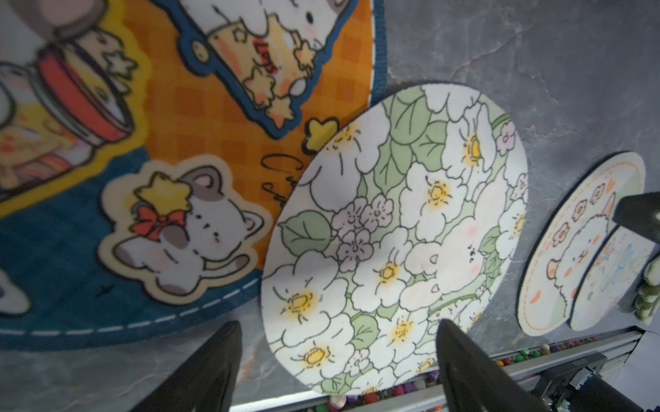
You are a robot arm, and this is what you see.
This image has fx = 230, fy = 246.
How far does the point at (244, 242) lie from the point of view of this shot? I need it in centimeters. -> 9.1 cm.
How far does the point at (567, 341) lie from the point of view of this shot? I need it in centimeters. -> 30.3 cm.
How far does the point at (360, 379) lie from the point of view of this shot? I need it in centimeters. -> 15.0 cm.
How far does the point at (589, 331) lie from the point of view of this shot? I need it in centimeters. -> 32.0 cm.
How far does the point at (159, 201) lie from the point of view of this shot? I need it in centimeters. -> 7.7 cm.
